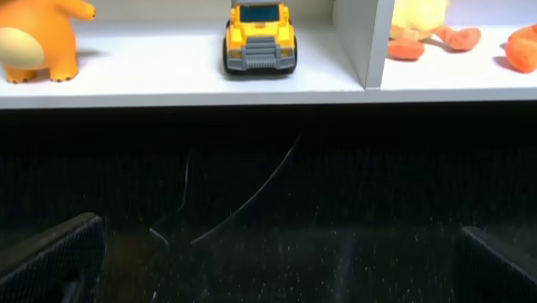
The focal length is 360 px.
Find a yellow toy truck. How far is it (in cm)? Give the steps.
Location: (260, 39)
Opposite edges: (227, 24), (290, 24)
Size in the image = 290 - 227 = 63 px
Real size ≈ 5.3 cm
Depth = focal length * real size / size in the image = 360 * 5.3 / 63 = 30.3 cm
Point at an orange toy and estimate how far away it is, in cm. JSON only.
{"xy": [27, 8], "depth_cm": 28.3}
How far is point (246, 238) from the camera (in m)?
0.287
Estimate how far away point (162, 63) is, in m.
0.347
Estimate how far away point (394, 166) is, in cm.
35.6
